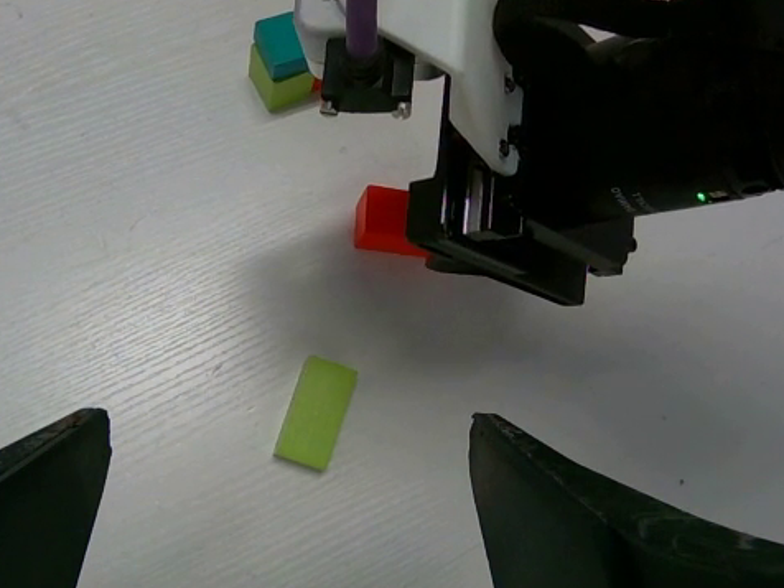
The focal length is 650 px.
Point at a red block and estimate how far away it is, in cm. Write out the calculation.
Location: (381, 211)
Edges: (390, 252), (398, 190)
Size in pixels = √((398 − 390)² + (252 − 190)²) = 63 px
Actual size ≈ 3.0 cm
Depth = focal length × actual size / size in pixels = 650 × 3.0 / 63 = 31.0 cm
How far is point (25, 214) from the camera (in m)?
0.311
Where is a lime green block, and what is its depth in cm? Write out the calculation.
Location: (326, 384)
Edges: (299, 463), (333, 362)
Size in pixels = √((333 − 299)² + (463 − 362)²) = 107 px
Actual size ≈ 5.0 cm
Depth = focal length × actual size / size in pixels = 650 × 5.0 / 107 = 30.4 cm
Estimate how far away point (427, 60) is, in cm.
15.9
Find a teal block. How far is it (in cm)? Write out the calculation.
Location: (279, 43)
Edges: (271, 19), (287, 75)
Size in pixels = √((287 − 271)² + (75 − 19)²) = 58 px
Actual size ≈ 2.8 cm
Depth = focal length × actual size / size in pixels = 650 × 2.8 / 58 = 31.4 cm
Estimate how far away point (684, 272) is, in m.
0.360
